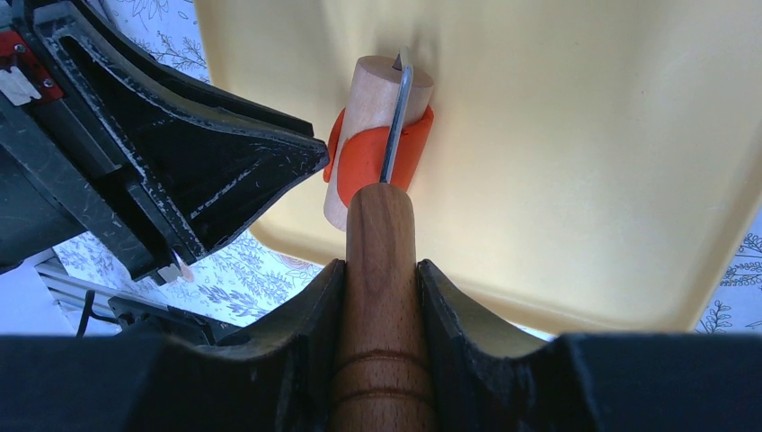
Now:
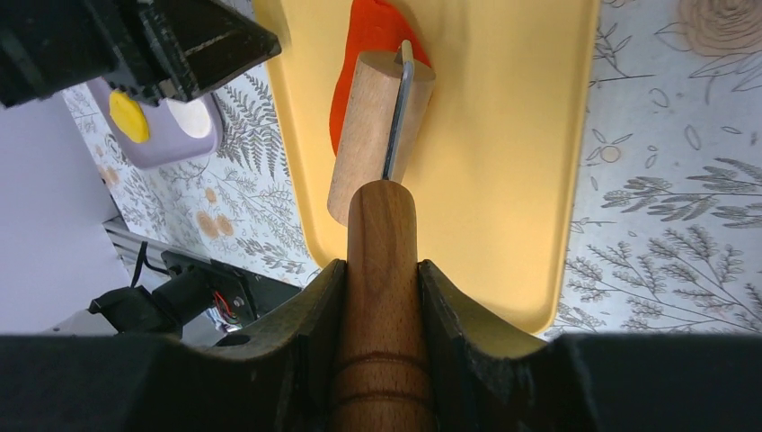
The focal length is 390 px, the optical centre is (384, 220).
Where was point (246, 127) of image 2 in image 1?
hidden
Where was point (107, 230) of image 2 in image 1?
[40, 274]
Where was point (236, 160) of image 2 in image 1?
hidden
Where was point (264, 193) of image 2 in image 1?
hidden
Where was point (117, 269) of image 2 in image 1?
[53, 315]
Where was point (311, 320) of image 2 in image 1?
on the gripper
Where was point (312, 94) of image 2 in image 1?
hidden
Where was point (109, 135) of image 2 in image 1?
hidden
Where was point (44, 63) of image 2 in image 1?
out of view
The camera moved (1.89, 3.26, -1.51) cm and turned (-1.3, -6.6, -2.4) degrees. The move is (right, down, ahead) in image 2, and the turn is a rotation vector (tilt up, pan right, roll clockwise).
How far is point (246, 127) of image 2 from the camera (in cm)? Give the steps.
Match in image 1: hidden, so can't triangulate
Depth ≈ 35.8 cm
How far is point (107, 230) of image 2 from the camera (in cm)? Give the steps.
Match in image 1: (40, 274)
Lens distortion: small
Without the rotation = (40, 274) rotated by (1.3, 6.6, 2.4) degrees = (112, 248)
Parallax in y = 248 − 230 = 18 px
Pixels from centre = 248 − 220 = 28 px
Depth = (focal length × move down − pixels from centre × move ahead) ÷ parallax = (390 × 3.26 − 28 × (-1.51)) ÷ 18 = (1271.4 − (-42.28)) ÷ 18 = 1313.68 ÷ 18 = 73.0 cm
